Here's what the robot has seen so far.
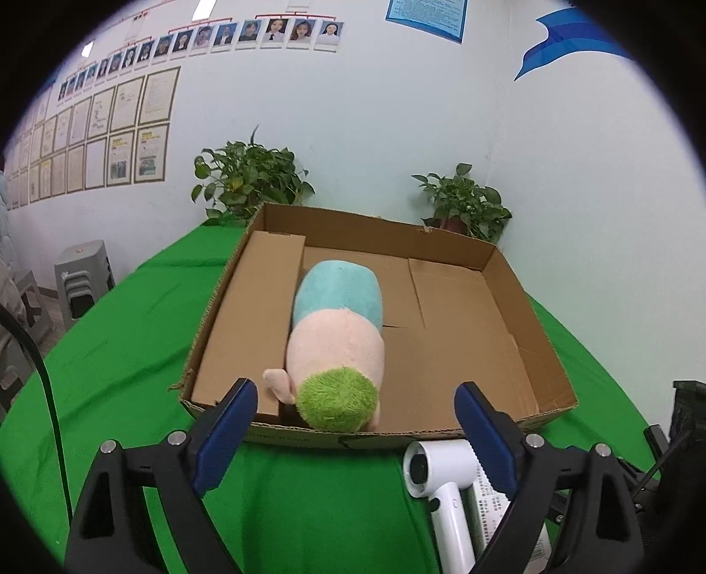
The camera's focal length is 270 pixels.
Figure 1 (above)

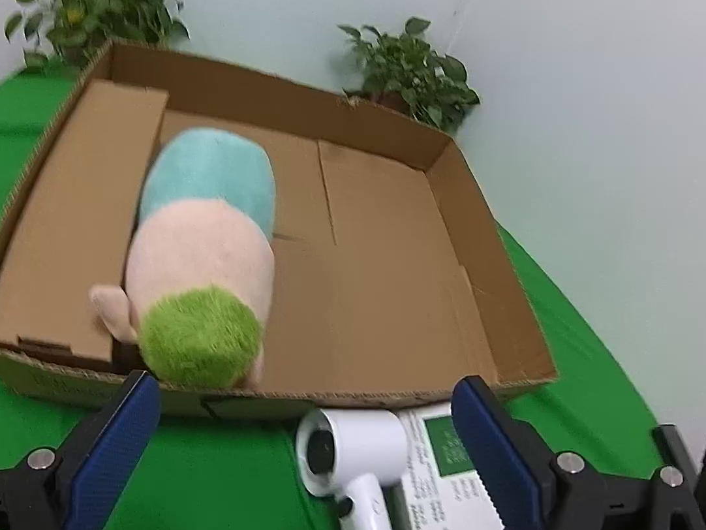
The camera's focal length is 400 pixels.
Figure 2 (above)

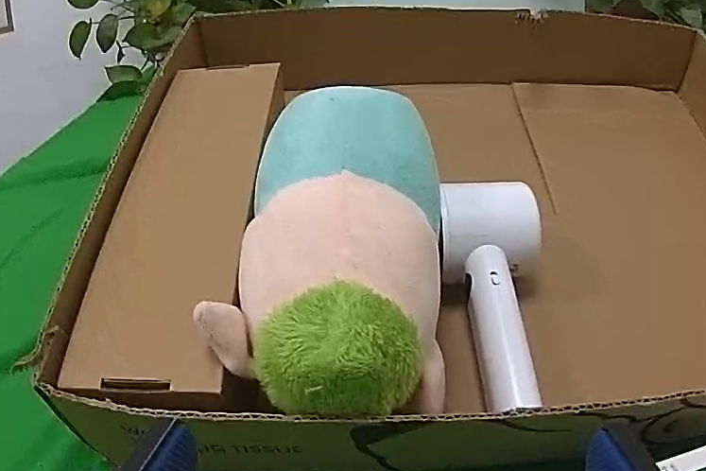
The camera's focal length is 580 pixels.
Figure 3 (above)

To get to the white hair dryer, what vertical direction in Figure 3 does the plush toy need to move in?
Up.
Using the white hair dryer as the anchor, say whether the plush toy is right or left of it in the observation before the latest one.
Left.
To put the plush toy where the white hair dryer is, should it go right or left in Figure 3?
Right.
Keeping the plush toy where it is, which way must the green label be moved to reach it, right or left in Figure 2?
Left.
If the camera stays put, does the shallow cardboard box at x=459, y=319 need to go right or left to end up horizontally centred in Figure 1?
Left.
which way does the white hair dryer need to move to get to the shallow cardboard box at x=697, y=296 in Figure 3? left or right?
Right.
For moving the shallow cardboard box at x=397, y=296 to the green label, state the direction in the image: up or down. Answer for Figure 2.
Down.
